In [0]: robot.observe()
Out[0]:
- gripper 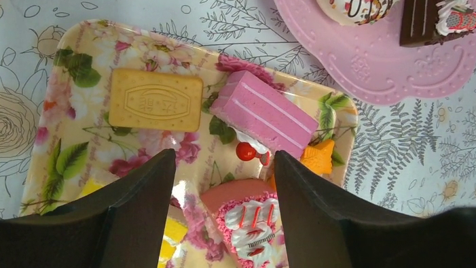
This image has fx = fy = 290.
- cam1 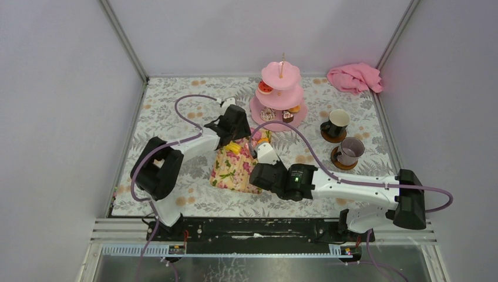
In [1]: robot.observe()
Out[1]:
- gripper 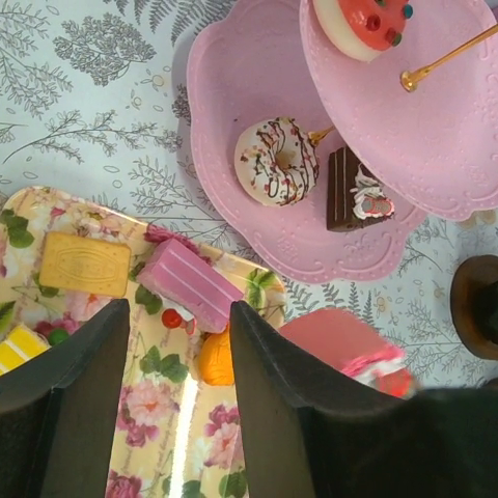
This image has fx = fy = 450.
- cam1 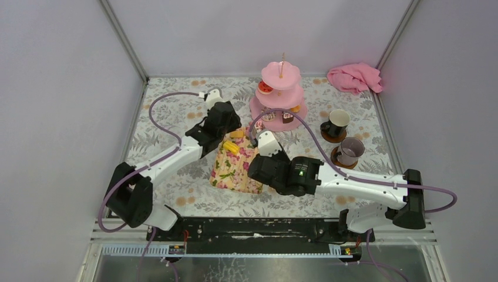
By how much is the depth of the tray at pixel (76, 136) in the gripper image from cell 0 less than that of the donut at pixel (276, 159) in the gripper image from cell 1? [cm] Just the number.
16.6
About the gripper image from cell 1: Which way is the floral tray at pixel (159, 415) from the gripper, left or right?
left
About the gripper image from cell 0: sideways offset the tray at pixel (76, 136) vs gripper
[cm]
left: 9.1
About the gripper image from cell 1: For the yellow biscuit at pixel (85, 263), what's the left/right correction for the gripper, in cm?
left: 6.3
